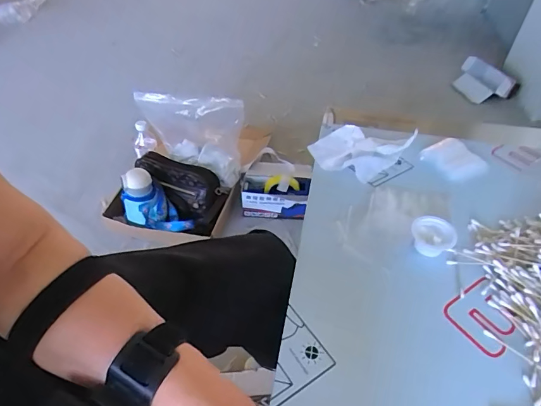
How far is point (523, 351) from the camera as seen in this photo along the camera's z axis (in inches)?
15.76

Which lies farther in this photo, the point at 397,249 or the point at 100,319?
the point at 397,249

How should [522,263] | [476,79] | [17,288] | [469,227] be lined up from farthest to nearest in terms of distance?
1. [476,79]
2. [469,227]
3. [522,263]
4. [17,288]

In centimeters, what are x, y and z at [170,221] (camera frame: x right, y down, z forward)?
(-26.9, 4.9, 103.9)

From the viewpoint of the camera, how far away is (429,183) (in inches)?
23.02

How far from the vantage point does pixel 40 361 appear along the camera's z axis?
27.1 centimetres

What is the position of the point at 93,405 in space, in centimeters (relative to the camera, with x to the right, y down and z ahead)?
(-11.3, 12.9, 24.9)

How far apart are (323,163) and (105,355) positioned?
0.42 m

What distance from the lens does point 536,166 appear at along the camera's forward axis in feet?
1.83

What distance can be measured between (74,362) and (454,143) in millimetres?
613

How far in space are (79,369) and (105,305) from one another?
0.05 m

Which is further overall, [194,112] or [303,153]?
[303,153]

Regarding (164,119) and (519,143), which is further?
(164,119)

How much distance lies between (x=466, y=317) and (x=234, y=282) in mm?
266

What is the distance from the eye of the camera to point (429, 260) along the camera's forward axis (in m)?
0.48

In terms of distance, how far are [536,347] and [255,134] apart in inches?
45.50

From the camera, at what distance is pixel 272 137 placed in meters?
1.43

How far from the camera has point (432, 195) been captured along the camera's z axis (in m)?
0.56

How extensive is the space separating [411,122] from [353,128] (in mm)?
153

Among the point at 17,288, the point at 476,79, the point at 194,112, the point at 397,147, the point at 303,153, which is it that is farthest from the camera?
the point at 476,79

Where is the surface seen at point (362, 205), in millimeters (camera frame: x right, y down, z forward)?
(131, 4, 546)

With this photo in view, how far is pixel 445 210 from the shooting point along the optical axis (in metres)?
0.54

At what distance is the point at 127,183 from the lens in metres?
0.98
